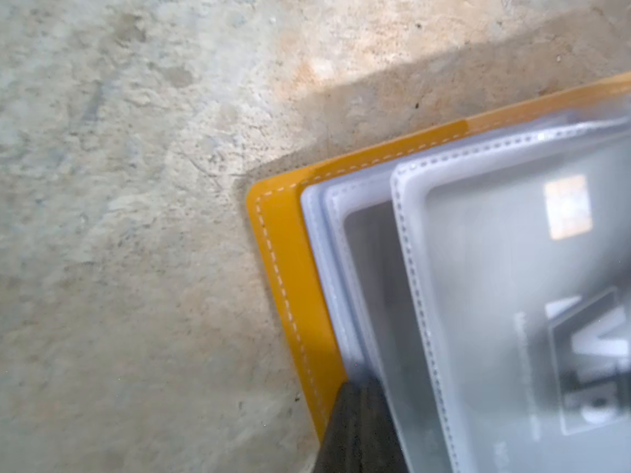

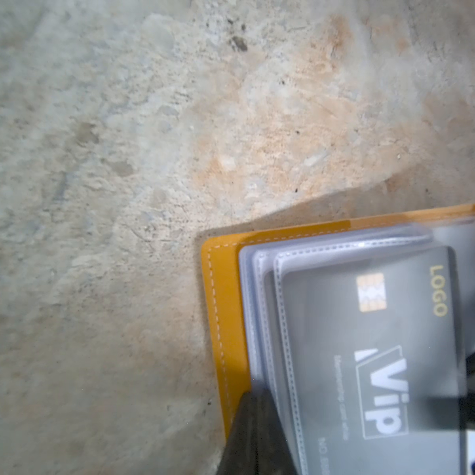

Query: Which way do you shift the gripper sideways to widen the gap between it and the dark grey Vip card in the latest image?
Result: Left.
